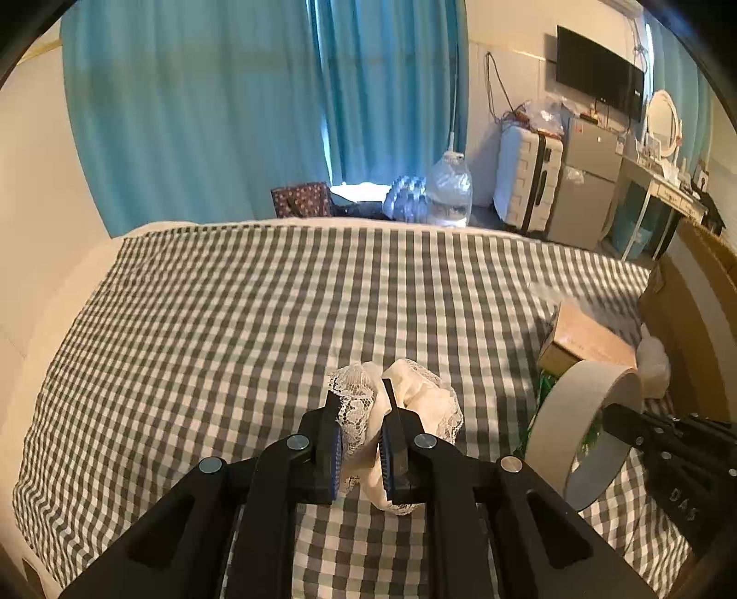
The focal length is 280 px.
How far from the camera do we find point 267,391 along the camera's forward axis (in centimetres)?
21.9

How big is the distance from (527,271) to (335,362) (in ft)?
0.811

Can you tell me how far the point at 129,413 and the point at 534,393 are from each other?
1.234 feet

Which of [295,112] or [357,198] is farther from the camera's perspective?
[357,198]

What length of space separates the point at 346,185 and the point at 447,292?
186.1cm

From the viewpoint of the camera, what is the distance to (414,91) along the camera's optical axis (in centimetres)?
132.5

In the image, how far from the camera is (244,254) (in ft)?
1.130

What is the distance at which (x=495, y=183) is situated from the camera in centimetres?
154.1

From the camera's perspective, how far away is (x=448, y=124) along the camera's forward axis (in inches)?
55.78

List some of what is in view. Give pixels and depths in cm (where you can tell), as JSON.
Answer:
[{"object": "suitcase", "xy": [530, 184], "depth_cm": 117.4}, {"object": "checked bedsheet", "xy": [277, 300], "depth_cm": 29.1}, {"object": "bunched white lace cloth", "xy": [424, 392]}, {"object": "tape roll", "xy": [567, 415], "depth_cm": 9.9}]

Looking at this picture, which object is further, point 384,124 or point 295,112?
point 384,124

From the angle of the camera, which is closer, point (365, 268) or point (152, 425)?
point (152, 425)

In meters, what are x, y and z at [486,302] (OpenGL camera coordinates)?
(0.131, 0.013, -0.268)

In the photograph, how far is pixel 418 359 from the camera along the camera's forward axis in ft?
0.773

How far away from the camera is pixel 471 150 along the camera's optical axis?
1470mm

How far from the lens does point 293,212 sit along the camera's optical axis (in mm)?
1416

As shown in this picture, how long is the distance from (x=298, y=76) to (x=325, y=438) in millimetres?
1764

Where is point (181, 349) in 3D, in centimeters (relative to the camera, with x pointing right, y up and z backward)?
(-18.3, -3.5, -25.3)
